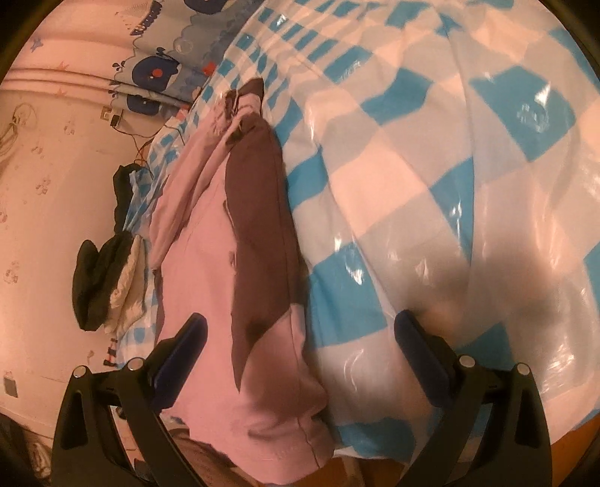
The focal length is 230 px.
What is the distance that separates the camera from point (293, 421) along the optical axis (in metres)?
0.108

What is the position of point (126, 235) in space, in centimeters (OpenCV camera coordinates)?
(-68.1, -6.5, 71.4)

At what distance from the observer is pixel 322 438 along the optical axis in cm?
10.9

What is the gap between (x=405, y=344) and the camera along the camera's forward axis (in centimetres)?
9.0

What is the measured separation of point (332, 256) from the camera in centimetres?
15.5

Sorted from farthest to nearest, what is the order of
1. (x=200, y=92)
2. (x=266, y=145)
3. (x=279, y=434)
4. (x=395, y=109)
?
(x=200, y=92) > (x=266, y=145) > (x=395, y=109) > (x=279, y=434)

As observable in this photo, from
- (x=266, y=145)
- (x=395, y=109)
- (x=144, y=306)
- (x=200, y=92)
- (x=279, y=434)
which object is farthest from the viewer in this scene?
(x=200, y=92)

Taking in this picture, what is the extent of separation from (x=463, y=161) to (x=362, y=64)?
0.171 m

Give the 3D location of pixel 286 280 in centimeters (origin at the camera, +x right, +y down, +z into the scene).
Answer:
(-1.0, 2.0, 16.3)

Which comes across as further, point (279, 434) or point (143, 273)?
point (143, 273)

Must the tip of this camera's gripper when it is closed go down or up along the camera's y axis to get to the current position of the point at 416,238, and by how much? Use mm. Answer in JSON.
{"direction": "up", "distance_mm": 44}

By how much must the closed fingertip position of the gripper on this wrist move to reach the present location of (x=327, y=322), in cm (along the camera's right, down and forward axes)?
(1.7, 1.0, 1.6)

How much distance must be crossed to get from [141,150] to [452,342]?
4.619 feet

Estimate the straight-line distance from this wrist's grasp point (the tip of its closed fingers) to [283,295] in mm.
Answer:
29

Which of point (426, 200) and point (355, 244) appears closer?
point (426, 200)

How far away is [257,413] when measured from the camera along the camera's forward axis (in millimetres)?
106

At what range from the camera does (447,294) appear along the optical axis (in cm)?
9.3

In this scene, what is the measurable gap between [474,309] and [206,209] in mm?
344

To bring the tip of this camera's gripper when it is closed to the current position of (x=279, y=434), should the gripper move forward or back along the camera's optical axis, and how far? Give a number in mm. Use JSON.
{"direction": "back", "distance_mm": 27}

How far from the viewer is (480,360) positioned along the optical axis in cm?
7.3

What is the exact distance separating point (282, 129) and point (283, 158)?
0.057m

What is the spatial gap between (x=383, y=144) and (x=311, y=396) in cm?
17.1

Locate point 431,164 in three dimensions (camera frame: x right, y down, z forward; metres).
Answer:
(0.075, -0.050, 0.110)

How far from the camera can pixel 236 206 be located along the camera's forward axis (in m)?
0.245

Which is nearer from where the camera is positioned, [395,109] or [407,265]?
[407,265]

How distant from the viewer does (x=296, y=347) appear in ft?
0.444

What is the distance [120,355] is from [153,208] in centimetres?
60.1
